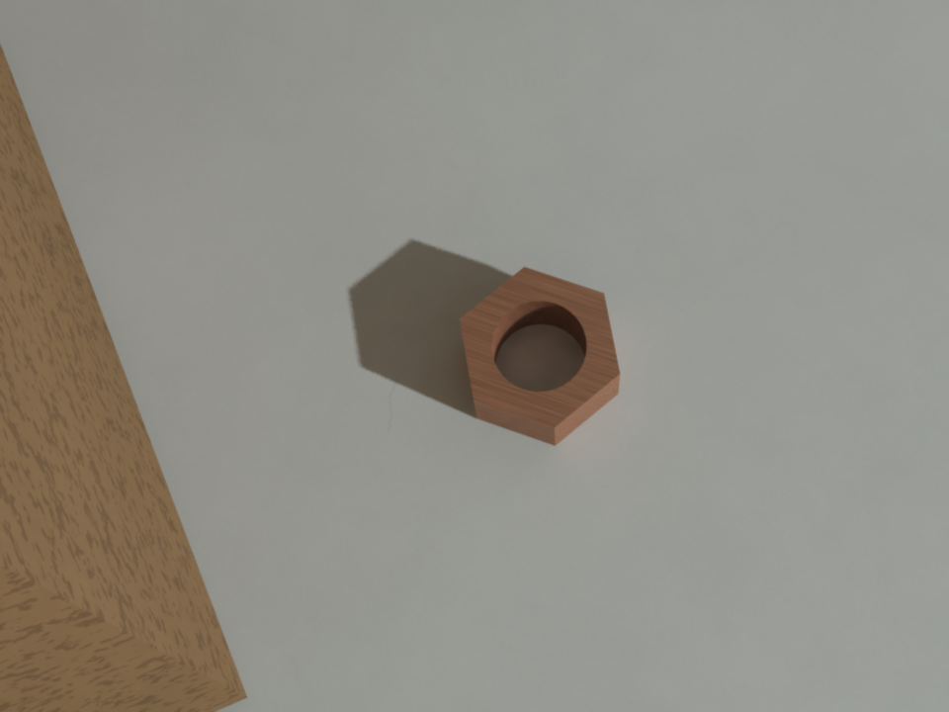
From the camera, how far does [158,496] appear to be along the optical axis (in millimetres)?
372

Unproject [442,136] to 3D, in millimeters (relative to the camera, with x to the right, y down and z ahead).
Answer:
(-8, -52, 414)

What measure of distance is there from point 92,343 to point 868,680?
7.05 inches

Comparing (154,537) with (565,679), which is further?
(565,679)

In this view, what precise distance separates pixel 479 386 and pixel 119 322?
8.8 cm

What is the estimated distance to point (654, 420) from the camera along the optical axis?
0.392 m

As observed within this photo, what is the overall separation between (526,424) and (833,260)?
82 millimetres

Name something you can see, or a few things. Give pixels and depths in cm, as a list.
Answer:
- nut [525,310]: 38.8 cm

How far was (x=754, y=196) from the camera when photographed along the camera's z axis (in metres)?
0.405

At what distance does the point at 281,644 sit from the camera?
382mm

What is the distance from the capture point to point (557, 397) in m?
0.377

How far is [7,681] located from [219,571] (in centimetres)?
11.5

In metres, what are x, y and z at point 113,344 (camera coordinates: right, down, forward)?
(-0.083, -0.003, 0.401)

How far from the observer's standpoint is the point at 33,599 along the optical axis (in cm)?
23.6

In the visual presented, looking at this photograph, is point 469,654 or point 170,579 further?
point 469,654

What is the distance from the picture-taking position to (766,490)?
386mm

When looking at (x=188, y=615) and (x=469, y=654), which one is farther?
(x=469, y=654)

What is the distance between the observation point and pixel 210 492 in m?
0.392
